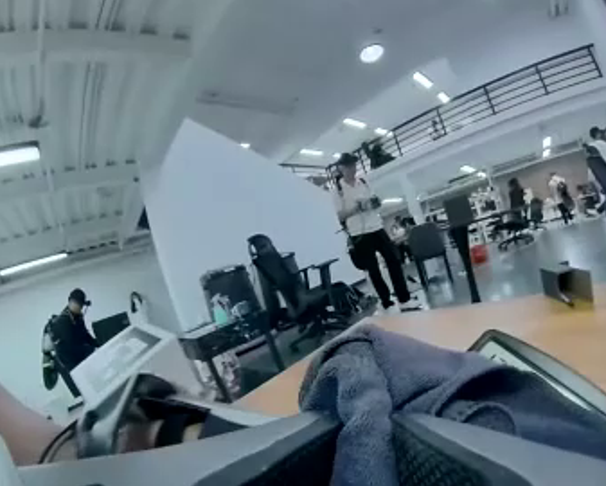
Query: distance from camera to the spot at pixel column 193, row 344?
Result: Roughly 5.1 ft.
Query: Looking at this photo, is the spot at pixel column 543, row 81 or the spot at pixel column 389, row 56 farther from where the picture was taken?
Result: The spot at pixel column 389, row 56.
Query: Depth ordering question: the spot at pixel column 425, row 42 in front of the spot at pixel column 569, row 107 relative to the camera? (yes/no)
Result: no
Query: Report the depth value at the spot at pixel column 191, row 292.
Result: Estimated at 10.3 ft.
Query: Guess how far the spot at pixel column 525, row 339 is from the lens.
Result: Around 1.3 ft.
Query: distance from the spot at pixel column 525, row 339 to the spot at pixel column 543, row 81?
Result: It's about 22.0 ft.
